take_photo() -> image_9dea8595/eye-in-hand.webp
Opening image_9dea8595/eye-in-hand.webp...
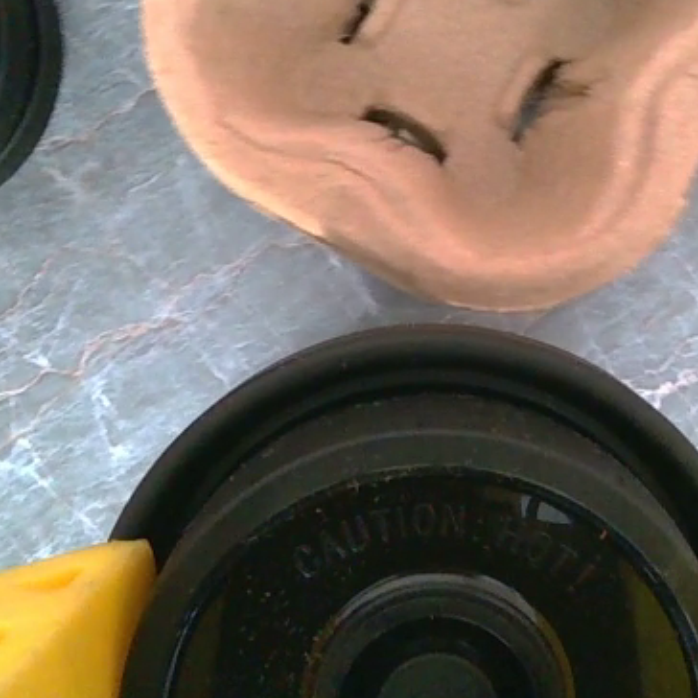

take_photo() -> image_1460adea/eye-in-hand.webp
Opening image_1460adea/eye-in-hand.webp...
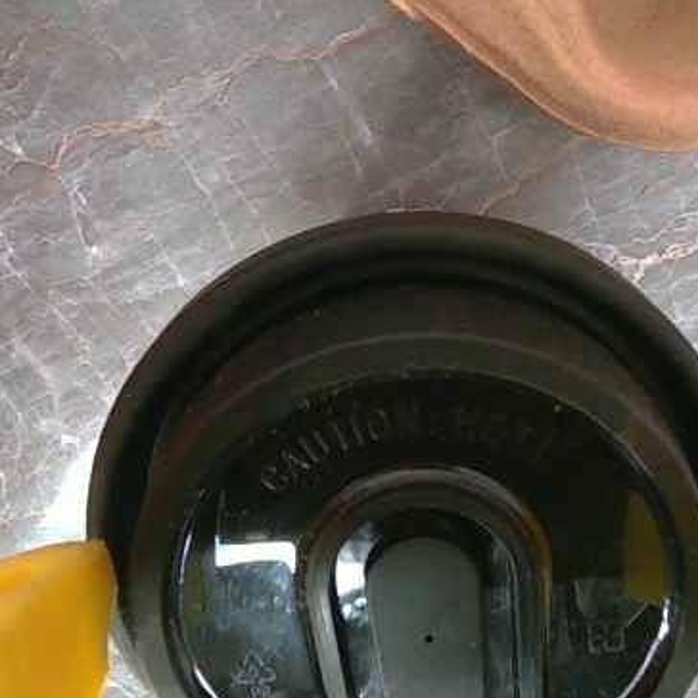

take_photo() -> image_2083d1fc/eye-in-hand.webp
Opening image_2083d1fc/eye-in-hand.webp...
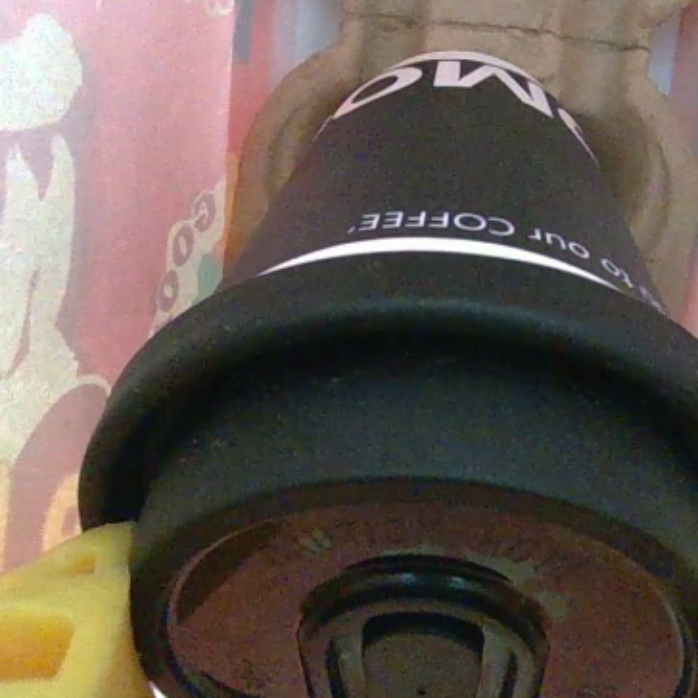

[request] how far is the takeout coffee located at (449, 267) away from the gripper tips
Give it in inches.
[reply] Roughly 1.6 inches
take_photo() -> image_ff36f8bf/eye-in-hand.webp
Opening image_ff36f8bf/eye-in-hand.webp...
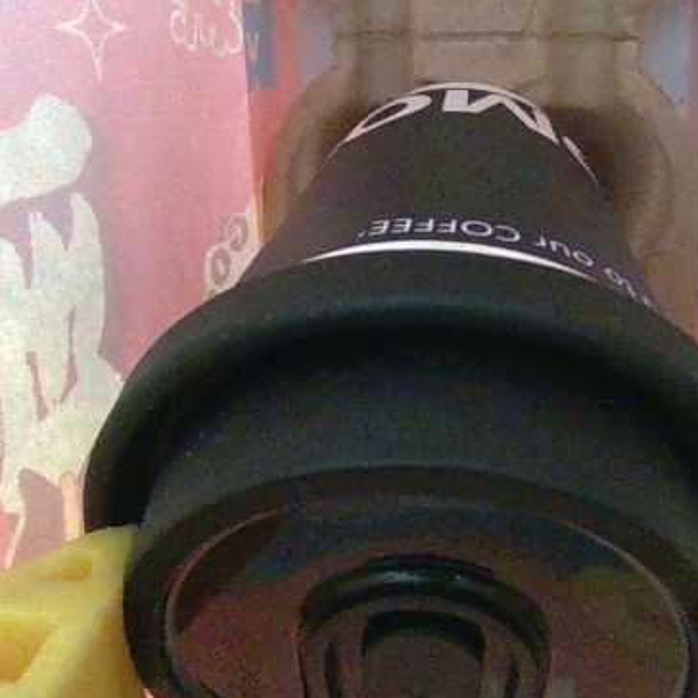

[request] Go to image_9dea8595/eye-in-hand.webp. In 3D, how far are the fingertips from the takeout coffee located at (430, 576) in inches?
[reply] Roughly 0.6 inches
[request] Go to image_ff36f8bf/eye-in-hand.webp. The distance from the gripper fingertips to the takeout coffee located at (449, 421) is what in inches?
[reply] Roughly 1.3 inches
